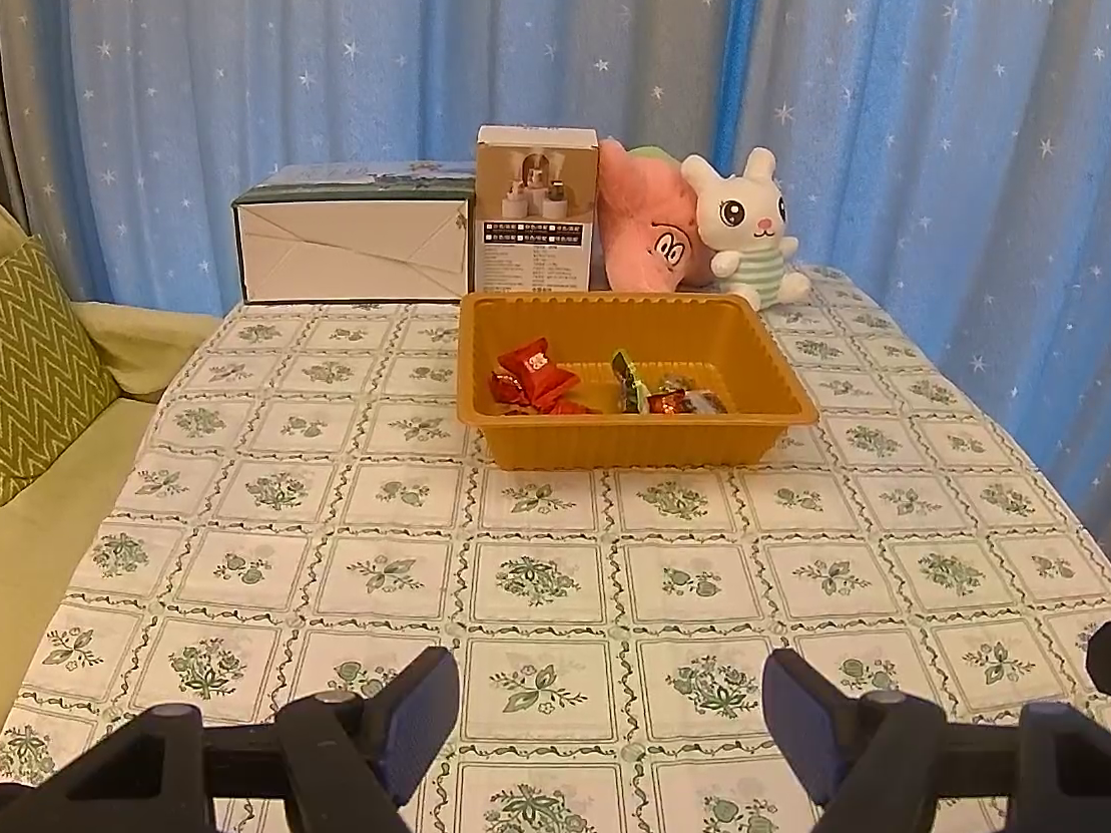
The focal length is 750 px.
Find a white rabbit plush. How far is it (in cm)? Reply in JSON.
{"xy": [738, 211], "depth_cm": 78.2}
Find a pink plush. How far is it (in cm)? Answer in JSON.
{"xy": [643, 196], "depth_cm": 80.3}
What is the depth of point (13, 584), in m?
0.816
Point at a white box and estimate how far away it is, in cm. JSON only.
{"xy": [321, 233], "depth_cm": 74.5}
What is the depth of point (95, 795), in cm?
6.6
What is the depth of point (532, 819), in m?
0.343
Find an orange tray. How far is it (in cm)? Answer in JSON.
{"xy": [710, 342], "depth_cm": 71.3}
